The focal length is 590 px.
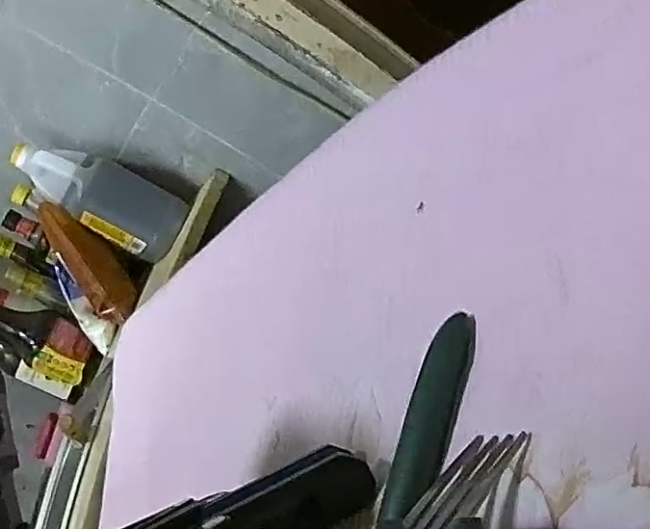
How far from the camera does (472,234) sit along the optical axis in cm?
18.6

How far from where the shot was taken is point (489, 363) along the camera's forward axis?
6.06 inches

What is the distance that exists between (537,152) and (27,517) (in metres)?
1.05

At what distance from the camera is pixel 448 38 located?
2.224 ft

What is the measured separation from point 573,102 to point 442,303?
77 millimetres

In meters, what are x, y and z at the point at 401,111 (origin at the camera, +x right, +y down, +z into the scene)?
(0.031, -0.068, 0.253)

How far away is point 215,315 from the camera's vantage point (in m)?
0.33

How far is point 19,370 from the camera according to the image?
0.87 m

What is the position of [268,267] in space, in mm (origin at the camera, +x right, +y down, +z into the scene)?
(-29, 1, 304)

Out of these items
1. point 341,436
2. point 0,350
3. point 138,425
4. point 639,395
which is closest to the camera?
point 639,395

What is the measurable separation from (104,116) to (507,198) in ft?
2.13

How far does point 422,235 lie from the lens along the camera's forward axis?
209mm

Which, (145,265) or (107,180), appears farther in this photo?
(145,265)

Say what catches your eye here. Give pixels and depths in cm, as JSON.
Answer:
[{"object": "knife", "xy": [429, 411], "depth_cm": 15.7}, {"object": "fork", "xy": [463, 499], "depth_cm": 13.4}]

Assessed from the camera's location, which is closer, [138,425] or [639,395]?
[639,395]

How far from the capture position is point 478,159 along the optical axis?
0.20 meters

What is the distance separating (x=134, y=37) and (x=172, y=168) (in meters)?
0.20

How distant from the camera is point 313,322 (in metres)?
0.25
